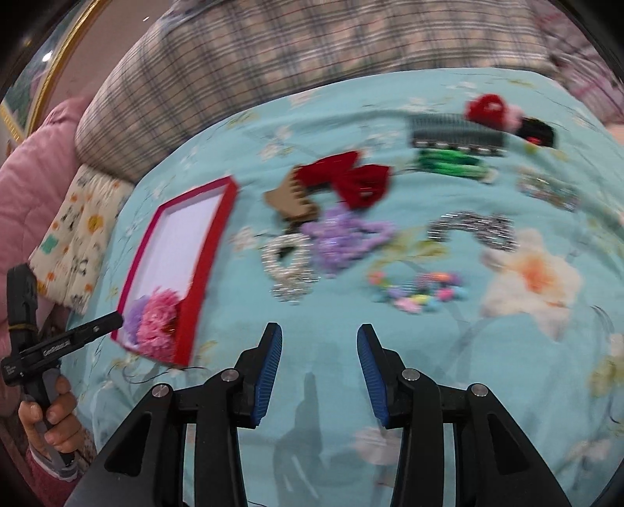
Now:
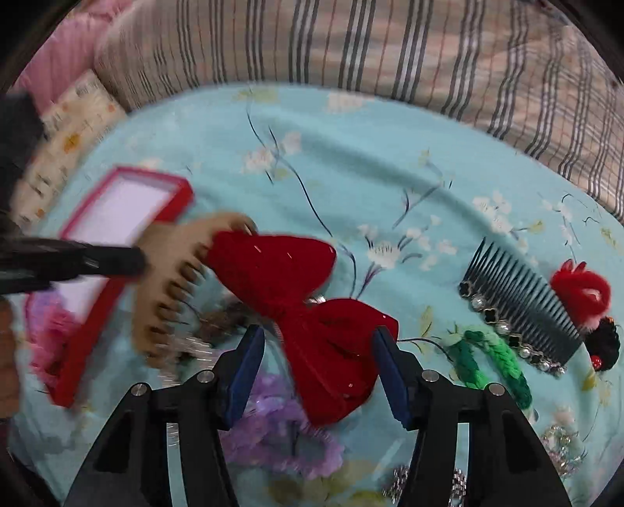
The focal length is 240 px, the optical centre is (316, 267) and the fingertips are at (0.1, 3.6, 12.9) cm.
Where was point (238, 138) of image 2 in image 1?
[248, 146]
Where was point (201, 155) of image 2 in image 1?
[228, 167]
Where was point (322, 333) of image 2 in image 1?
[354, 178]
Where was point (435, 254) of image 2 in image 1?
[389, 139]
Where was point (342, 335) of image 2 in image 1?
[359, 177]
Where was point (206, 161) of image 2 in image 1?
[233, 168]
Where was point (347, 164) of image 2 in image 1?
[324, 126]
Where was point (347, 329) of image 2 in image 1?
[364, 174]
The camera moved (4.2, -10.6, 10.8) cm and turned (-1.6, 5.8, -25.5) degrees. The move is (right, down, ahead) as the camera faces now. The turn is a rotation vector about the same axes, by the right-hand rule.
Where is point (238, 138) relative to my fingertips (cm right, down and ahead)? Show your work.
Match in image 1: (248, 146)
Lens distortion: too large to triangulate
Depth ~ 24.7 cm
Right of the camera ~ -9.4 cm
Down from the camera ~ -15.5 cm
Offset = (right, down, depth) - fingertips = (-9.4, -15.5, 24.7) - (0.1, 3.6, 12.9) = (-9.5, -19.1, 11.8) cm
Between the fingers? no
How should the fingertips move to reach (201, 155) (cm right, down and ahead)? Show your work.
Match in image 1: (228, 167)
Lens distortion: too large to triangulate
Depth ~ 24.5 cm
Right of the camera ~ -14.0 cm
Down from the camera ~ -13.5 cm
Offset = (right, down, depth) - fingertips = (-14.0, -13.5, 24.5) - (0.1, 3.6, 12.9) = (-14.1, -17.1, 11.6) cm
Between the fingers? no
